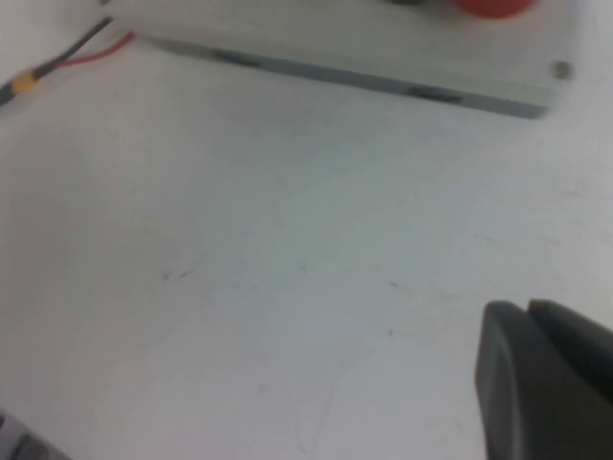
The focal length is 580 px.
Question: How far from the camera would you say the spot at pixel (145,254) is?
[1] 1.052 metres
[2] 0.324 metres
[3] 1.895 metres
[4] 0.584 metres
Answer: [2]

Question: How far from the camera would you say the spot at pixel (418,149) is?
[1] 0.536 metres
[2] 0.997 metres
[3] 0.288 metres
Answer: [3]

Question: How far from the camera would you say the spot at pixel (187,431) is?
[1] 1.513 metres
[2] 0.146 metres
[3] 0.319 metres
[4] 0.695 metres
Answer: [3]

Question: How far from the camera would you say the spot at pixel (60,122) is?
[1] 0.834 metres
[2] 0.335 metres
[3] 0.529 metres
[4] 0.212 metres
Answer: [2]

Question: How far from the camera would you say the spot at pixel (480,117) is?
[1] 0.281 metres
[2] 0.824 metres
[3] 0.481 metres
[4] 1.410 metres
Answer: [1]

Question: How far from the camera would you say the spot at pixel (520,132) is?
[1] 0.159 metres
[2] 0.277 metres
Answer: [2]

